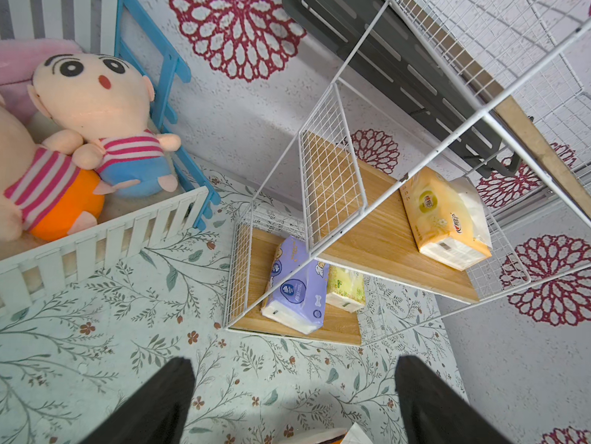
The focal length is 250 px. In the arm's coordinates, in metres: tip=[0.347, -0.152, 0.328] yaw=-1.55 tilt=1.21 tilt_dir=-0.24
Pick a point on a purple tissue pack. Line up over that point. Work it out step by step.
Purple tissue pack: pixel (294, 306)
Going straight down, the gripper lands at: (152, 416)
Offset right in the image ≈ 0.156 m
Offset up in the image ≈ 0.140 m
Image right, in the arm's axes = (cos(yaw), sin(yaw)) = (cos(-1.55), sin(-1.55)) = (0.021, -1.000)
Image up, in the arm's axes = (-sin(yaw), cos(yaw)) = (1.000, 0.021)
Move = offset right × image right + offset up × image up = 0.156 × (0.021, -1.000) + 0.140 × (1.000, 0.021) = (0.143, -0.153) m
Goal = tip + move = (0.347, -0.152) + (0.143, -0.153) = (0.490, -0.305) m
Distance to move = √(0.143² + (-0.153)²) = 0.209 m
Lined up already (within 0.02 m)? 0.209 ≥ 0.02, so no
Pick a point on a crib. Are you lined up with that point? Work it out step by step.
Crib: pixel (72, 257)
Going straight down, the gripper lands at: (152, 416)
Offset right in the image ≈ -0.136 m
Offset up in the image ≈ 0.132 m
Image right, in the arm's axes = (cos(yaw), sin(yaw)) = (cos(-1.55), sin(-1.55)) = (0.021, -1.000)
Image up, in the arm's axes = (-sin(yaw), cos(yaw)) = (1.000, 0.021)
Move = offset right × image right + offset up × image up = -0.136 × (0.021, -1.000) + 0.132 × (1.000, 0.021) = (0.129, 0.139) m
Goal = tip + move = (0.347, -0.152) + (0.129, 0.139) = (0.476, -0.013) m
Distance to move = √(0.129² + 0.139²) = 0.190 m
Lined up (within 0.02 m)? 0.190 ≥ 0.02, so no
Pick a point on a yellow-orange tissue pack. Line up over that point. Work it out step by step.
Yellow-orange tissue pack: pixel (443, 206)
Going straight down, the gripper lands at: (152, 416)
Offset right in the image ≈ 0.245 m
Offset up in the image ≈ 0.211 m
Image right, in the arm's axes = (cos(yaw), sin(yaw)) = (cos(-1.55), sin(-1.55)) = (0.021, -1.000)
Image up, in the arm's axes = (-sin(yaw), cos(yaw)) = (1.000, 0.021)
Move = offset right × image right + offset up × image up = 0.245 × (0.021, -1.000) + 0.211 × (1.000, 0.021) = (0.216, -0.241) m
Goal = tip + move = (0.347, -0.152) + (0.216, -0.241) = (0.563, -0.393) m
Distance to move = √(0.216² + (-0.241)²) = 0.324 m
Lined up already (within 0.02 m)? 0.324 ≥ 0.02, so no
